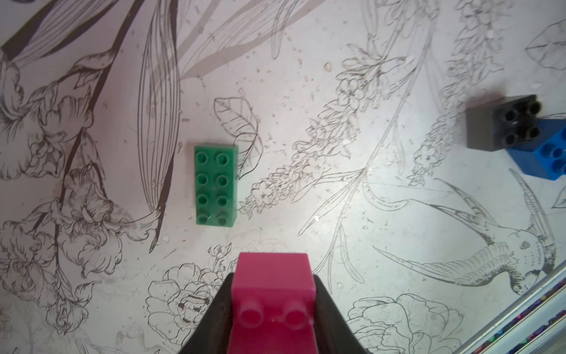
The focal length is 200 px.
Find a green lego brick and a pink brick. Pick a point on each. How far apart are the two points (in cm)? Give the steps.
Green lego brick: pixel (215, 157), depth ≈ 15.6 cm
Pink brick: pixel (274, 290), depth ≈ 7.3 cm
Gap in the image plane ≈ 6.9 cm
Depth gap = 15.6 − 7.3 = 8.3 cm
Distance = √(gap in the image plane² + depth gap²) = √(6.9² + 8.3²) = 10.8 cm
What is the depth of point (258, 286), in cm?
7.3
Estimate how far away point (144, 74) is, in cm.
16.1
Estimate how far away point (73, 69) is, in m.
0.16
